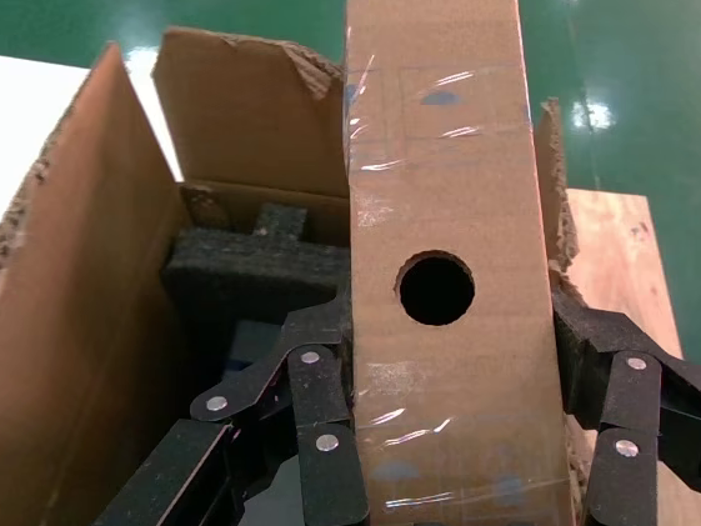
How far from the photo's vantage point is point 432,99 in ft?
0.47

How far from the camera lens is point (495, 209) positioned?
0.14 metres

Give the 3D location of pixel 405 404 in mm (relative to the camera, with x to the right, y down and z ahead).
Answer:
(13, 33, 124)

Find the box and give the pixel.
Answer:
[446, 263]

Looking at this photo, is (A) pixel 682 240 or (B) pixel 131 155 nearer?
(B) pixel 131 155

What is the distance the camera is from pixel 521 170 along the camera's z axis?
0.453ft

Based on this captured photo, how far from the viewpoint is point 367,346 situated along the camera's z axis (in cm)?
12.9

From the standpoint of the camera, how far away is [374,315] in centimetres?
13.1

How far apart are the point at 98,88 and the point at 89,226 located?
82 millimetres

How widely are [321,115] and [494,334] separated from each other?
0.31 metres

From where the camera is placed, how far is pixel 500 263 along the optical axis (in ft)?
0.43

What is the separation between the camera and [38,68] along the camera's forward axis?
59.9 centimetres

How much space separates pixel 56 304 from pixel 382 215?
10.03 inches

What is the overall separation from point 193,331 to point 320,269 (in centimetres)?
15.7

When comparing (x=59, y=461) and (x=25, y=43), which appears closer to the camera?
(x=59, y=461)

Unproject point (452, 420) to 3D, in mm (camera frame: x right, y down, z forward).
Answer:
(24, 36, 123)

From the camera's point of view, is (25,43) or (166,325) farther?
(25,43)

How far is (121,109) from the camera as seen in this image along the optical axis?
37.2 centimetres
